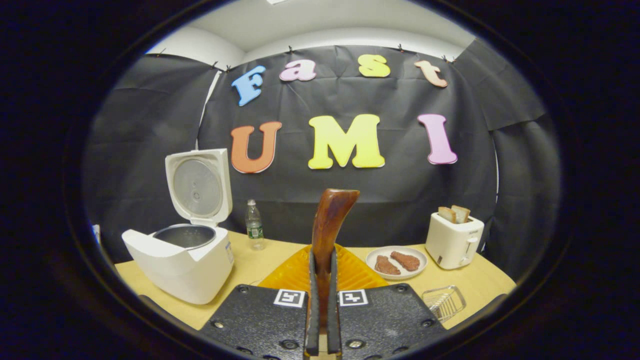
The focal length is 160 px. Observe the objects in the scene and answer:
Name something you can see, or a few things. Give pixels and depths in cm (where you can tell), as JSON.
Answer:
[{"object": "brown wooden spoon", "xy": [330, 220], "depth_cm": 11.1}, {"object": "wire holder", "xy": [443, 301]}, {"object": "toaster", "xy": [453, 240]}, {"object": "metal inner pot", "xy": [186, 235]}, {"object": "cooker", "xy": [180, 265]}, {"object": "water bottle", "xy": [254, 225]}]

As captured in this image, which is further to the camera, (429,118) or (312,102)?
(312,102)

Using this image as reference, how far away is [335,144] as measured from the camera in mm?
718

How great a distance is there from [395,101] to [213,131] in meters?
1.022

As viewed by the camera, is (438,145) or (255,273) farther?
(438,145)

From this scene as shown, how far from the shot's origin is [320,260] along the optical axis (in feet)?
0.377

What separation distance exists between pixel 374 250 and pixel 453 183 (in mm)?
537

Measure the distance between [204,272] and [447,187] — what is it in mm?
933

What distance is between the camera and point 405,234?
2.056ft

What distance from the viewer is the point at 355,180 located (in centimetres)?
68.6

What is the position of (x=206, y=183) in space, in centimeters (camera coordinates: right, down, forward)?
(-31.6, 0.1, 35.9)

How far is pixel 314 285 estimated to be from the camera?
0.078m

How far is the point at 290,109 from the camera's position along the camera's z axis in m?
0.750

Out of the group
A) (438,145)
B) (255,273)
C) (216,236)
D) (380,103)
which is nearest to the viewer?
(216,236)

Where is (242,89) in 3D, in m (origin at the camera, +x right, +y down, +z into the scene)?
(-0.476, -0.653, 0.722)

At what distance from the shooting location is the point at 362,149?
0.691 m

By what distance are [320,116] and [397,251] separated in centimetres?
75.7

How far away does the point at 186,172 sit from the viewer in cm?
35.4
